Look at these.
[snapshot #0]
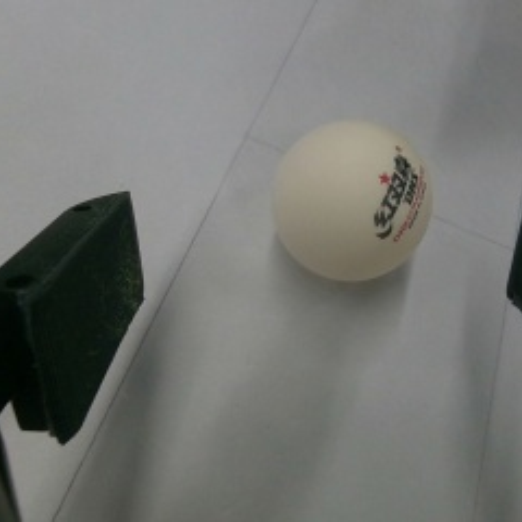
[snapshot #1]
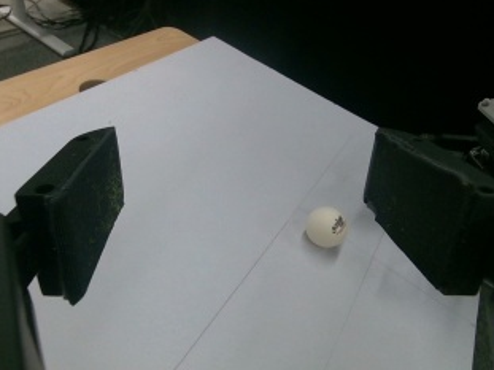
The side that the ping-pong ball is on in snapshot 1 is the right.
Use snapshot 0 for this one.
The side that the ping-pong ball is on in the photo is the right.
